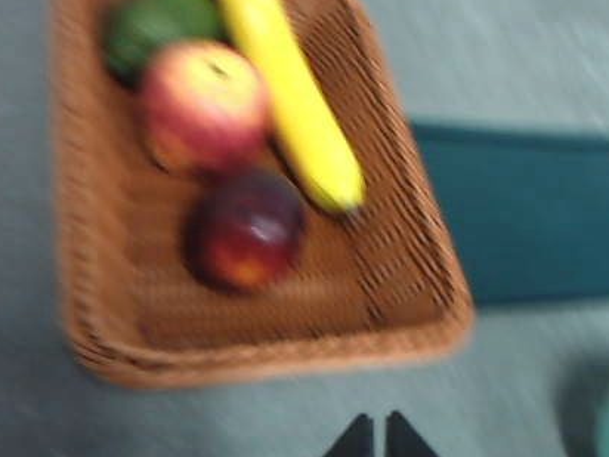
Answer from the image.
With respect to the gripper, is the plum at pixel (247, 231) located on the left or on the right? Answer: Should be left.
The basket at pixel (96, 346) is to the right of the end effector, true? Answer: no
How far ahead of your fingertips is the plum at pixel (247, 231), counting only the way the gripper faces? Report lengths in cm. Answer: Roughly 20.7 cm ahead of the tips.
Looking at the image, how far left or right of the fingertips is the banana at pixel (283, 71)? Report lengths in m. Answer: Estimate: 0.060 m to the left.
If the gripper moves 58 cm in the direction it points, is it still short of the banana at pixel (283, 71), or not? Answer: no
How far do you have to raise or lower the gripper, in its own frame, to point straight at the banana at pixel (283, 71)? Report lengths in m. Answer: Go 0.042 m up.
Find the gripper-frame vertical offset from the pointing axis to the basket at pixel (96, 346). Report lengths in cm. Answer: Go 5.3 cm down.
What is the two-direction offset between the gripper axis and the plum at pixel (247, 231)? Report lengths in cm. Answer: Move 6.6 cm to the left and 2.5 cm down.
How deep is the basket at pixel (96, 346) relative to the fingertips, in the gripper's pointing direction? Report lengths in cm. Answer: Approx. 13.9 cm.
